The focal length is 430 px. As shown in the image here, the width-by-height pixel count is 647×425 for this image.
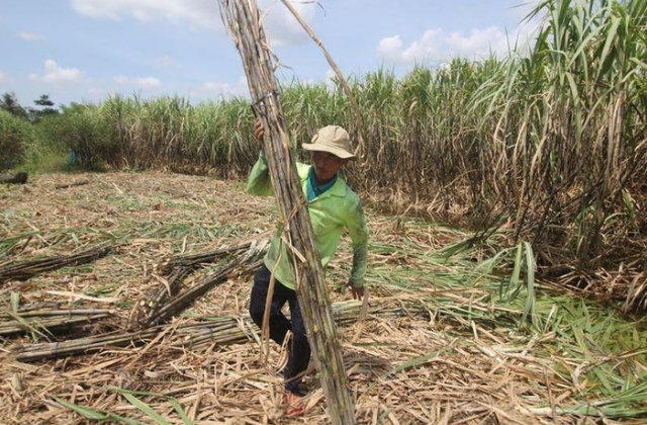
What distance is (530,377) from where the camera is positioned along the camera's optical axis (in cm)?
214

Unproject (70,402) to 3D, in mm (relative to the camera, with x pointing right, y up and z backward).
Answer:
(-1156, -865, -1943)

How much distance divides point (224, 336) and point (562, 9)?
9.72 ft

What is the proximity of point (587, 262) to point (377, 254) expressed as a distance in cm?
168

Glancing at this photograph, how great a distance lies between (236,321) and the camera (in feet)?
8.51

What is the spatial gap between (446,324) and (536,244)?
4.07 ft

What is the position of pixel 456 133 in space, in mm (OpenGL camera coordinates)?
(1829, 1092, -5859)

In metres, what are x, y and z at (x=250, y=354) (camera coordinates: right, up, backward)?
(-0.41, -0.79, -2.38)

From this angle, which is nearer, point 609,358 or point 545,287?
point 609,358

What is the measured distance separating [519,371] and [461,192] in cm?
422

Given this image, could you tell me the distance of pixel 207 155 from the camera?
36.8ft

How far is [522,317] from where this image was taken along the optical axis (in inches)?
106

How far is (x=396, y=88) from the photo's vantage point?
6.89 metres

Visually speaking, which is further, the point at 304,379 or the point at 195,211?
the point at 195,211

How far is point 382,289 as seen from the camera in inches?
123

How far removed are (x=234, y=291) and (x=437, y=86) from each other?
4.57m

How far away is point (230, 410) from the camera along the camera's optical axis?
1952 millimetres

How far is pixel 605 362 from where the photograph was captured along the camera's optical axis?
224 cm

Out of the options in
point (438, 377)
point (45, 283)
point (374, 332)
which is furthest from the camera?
point (45, 283)

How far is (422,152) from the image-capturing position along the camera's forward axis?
21.4 feet

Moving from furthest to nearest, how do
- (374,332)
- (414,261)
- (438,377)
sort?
(414,261), (374,332), (438,377)

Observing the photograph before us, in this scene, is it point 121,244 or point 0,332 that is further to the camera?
point 121,244

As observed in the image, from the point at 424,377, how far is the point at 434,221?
3.73 m
